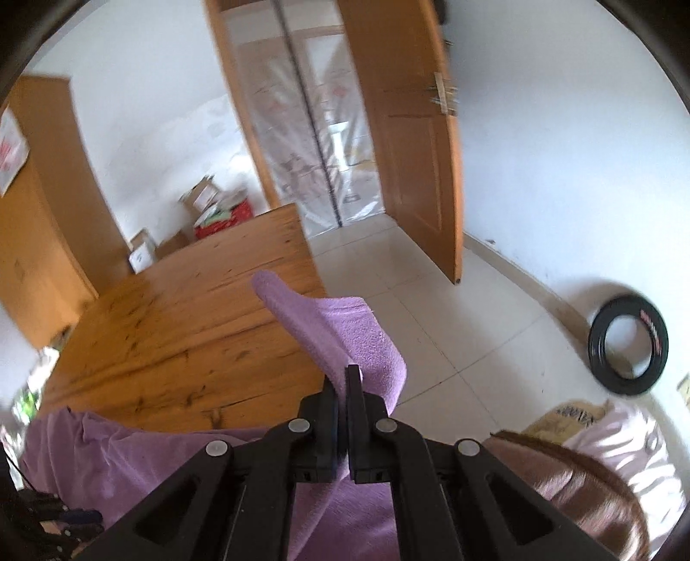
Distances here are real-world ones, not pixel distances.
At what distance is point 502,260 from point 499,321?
38.0cm

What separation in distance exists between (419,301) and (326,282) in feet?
1.792

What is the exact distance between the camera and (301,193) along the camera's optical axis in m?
1.756

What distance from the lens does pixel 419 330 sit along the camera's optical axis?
110.0 centimetres

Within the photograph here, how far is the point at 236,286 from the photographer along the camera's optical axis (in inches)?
14.80

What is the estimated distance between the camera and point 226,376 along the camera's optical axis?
24.7 cm

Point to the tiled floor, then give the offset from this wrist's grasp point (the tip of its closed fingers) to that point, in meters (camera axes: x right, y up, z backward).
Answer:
(431, 311), offset (0.408, -0.008, -1.031)

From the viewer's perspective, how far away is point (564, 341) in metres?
0.829

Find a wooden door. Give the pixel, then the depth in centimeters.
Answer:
(414, 173), 124.1 centimeters

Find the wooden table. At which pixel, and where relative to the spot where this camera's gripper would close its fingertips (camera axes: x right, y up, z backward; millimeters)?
[181, 328], offset (-232, -2, -201)

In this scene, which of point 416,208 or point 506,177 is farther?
point 416,208

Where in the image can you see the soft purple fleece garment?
[345,341]

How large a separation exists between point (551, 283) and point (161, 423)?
1369 millimetres

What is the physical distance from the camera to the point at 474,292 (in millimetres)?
1176

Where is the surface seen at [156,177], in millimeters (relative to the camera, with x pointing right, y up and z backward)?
(-1058, 709, -1111)

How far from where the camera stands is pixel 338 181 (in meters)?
1.804

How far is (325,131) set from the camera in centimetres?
155.3

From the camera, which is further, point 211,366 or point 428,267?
point 428,267

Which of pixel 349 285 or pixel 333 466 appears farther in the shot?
pixel 349 285

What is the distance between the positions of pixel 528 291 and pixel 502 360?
0.448m

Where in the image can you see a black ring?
(628, 343)

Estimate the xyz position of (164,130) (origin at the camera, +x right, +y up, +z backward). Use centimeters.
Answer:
(-97.6, 93.6, -97.7)
